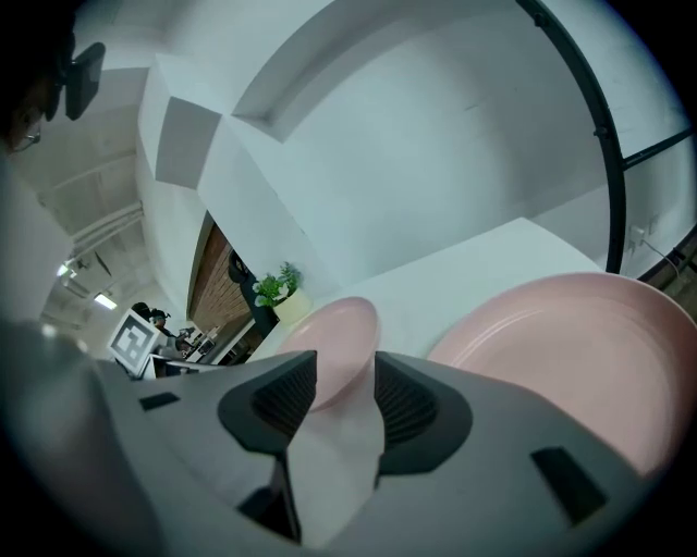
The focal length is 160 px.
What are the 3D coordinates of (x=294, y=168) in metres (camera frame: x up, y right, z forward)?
(0.390, -0.200, 0.539)

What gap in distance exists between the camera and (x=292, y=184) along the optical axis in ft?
1.629

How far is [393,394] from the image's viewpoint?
0.078 m

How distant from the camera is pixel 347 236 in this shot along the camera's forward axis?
625 mm

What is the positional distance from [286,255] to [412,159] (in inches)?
19.52

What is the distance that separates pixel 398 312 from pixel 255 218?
20.74 inches

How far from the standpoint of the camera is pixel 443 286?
258 mm

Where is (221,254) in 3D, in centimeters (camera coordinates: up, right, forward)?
(14.2, -96.3, 107.4)

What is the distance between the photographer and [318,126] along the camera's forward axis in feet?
1.459

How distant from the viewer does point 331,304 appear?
37.5 centimetres

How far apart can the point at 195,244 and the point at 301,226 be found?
1.053m

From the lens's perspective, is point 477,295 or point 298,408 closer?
point 298,408

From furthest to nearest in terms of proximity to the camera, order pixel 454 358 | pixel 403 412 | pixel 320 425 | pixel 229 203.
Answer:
1. pixel 229 203
2. pixel 320 425
3. pixel 454 358
4. pixel 403 412

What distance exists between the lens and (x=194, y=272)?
1.304m

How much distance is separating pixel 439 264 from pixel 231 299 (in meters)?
1.779

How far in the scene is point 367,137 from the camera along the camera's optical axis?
1.392 ft

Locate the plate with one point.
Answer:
(566, 349)
